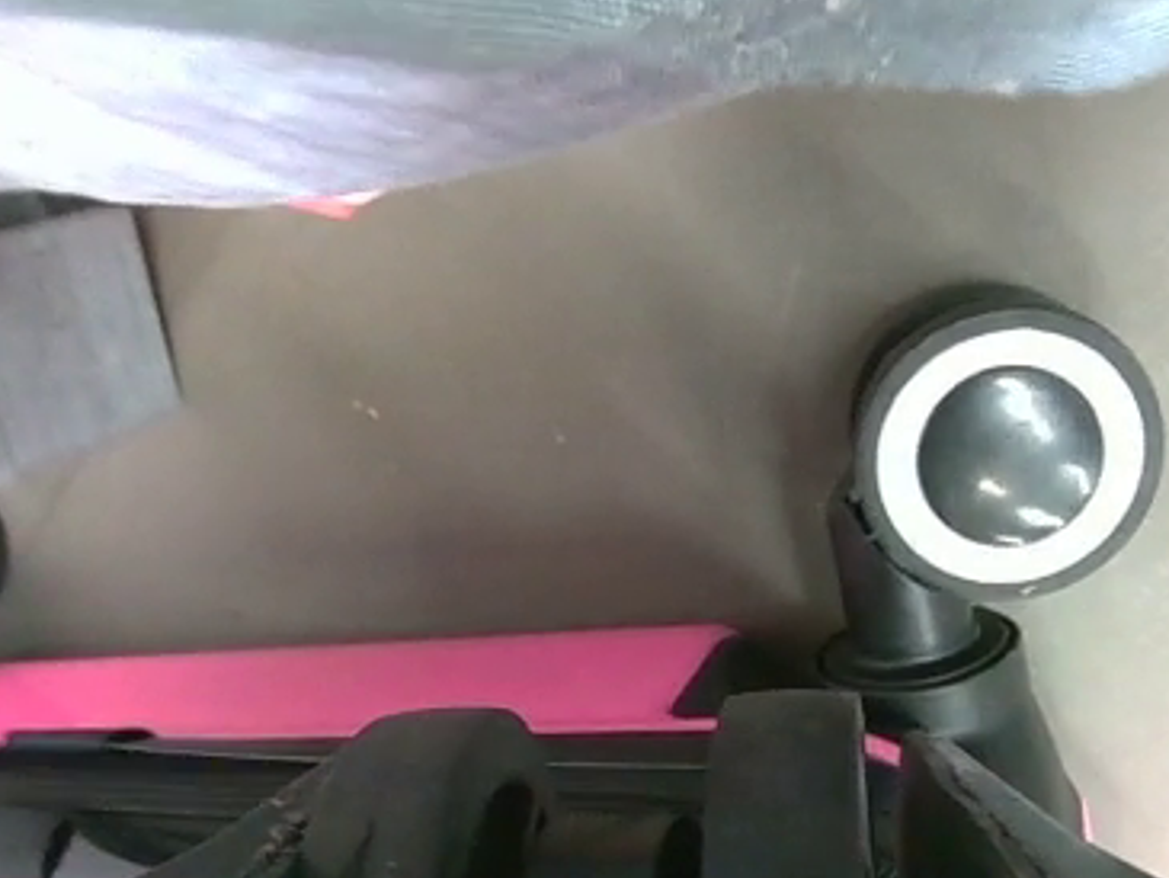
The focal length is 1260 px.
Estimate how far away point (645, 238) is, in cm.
28.6
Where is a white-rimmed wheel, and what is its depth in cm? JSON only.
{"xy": [1010, 421], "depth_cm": 22.8}
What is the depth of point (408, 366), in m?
0.319
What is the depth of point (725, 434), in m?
0.296
